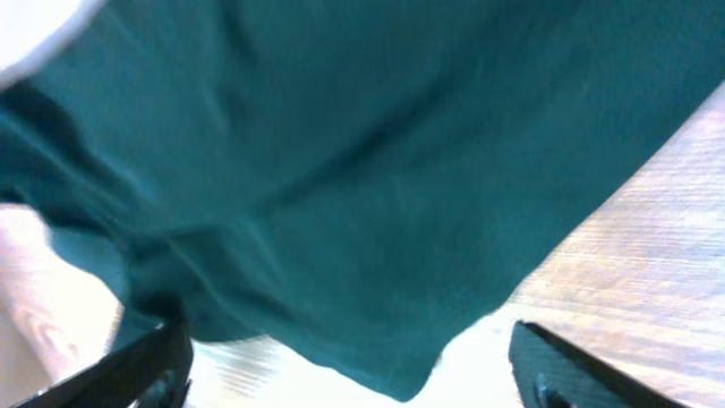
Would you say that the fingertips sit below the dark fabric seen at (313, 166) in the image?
Yes.

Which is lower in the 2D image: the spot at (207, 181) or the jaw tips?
The jaw tips.

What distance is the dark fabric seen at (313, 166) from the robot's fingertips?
10.9 cm.

